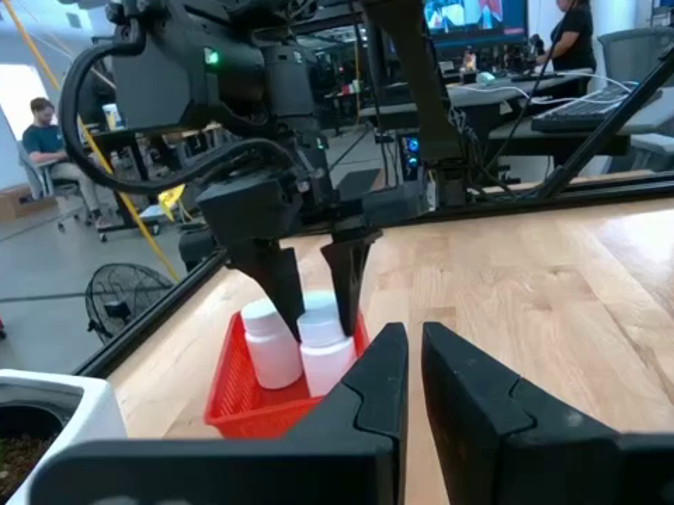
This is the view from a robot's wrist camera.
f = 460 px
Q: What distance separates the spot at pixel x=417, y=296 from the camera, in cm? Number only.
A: 50.3
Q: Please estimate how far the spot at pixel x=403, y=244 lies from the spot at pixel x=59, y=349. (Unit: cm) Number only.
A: 244.2
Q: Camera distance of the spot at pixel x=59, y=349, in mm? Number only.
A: 2467
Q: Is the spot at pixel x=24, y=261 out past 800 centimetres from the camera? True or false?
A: false
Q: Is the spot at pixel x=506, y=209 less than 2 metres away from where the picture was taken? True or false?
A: true
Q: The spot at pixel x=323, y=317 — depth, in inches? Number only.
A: 13.1
